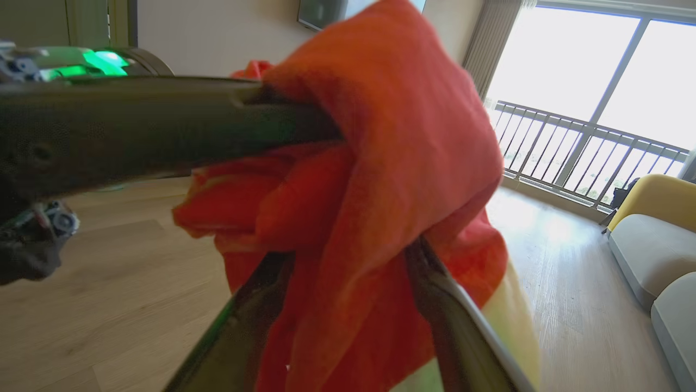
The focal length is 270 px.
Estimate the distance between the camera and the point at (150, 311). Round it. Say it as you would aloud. Sixty-six centimetres
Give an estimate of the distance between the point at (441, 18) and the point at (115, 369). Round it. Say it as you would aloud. Three hundred twenty-two centimetres
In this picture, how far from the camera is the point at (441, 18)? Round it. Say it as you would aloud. Two hundred fifty-seven centimetres
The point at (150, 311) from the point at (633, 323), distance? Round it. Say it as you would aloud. One hundred eighty-four centimetres
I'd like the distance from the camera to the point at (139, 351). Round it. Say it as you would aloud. Fifty-six centimetres
